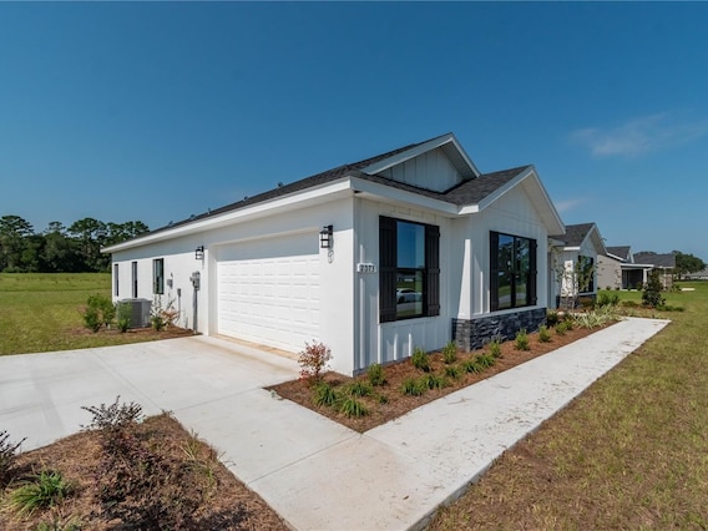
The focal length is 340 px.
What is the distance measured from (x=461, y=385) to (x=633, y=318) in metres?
12.2

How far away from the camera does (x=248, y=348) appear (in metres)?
8.15

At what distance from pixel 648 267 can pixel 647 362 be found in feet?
129

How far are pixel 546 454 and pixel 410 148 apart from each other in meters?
6.25

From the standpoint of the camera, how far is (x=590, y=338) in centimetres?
925

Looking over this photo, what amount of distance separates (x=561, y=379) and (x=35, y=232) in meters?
95.3

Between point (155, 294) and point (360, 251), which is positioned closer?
point (360, 251)

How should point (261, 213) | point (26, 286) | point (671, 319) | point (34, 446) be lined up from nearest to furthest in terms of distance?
point (34, 446) < point (261, 213) < point (671, 319) < point (26, 286)

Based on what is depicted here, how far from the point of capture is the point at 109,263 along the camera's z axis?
191ft

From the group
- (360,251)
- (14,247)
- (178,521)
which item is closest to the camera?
(178,521)

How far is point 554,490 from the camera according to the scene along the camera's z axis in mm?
2763

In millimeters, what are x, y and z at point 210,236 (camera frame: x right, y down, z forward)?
(-4115, -847, 9913)

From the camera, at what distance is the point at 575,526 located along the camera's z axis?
236 centimetres

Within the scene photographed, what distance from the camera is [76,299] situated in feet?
70.1

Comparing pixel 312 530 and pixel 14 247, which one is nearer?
pixel 312 530

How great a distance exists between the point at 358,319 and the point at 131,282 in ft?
46.7

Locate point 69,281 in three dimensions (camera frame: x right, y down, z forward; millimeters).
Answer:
(-32363, 1758, 40050)

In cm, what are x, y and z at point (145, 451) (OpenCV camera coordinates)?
(-157, 141, 263)

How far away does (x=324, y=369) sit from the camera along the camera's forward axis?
6113mm

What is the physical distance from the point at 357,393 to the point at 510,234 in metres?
6.30

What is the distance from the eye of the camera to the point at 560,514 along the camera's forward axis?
2476 mm

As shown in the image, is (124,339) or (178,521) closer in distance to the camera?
(178,521)

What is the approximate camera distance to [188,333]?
1040 centimetres
